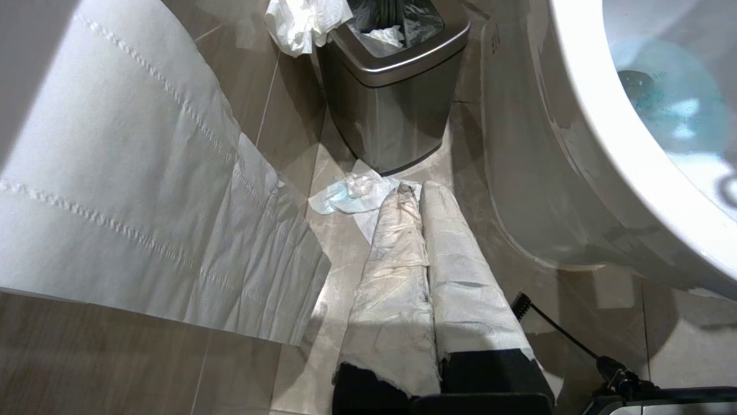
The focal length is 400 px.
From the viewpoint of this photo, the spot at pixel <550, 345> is 0.679 m away.
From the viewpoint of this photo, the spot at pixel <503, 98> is 0.714 m away.
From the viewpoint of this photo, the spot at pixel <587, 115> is 0.340 m away.
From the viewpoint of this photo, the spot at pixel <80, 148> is 0.120 m away.
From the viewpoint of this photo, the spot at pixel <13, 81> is 0.113 m away.
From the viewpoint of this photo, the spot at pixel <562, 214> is 0.589 m away.
